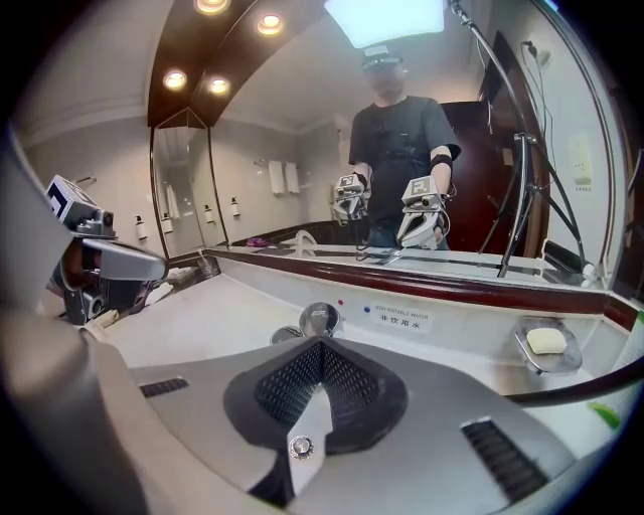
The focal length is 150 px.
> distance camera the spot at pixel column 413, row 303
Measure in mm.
About 199mm.
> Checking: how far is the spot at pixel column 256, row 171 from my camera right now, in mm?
About 1355mm.
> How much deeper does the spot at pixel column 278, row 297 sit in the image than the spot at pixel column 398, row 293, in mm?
About 216mm.
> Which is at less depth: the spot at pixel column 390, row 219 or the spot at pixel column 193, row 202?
The spot at pixel column 390, row 219.
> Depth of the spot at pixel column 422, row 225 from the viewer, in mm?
About 314mm.
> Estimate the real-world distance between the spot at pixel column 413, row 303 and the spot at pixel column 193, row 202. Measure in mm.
About 1557mm.
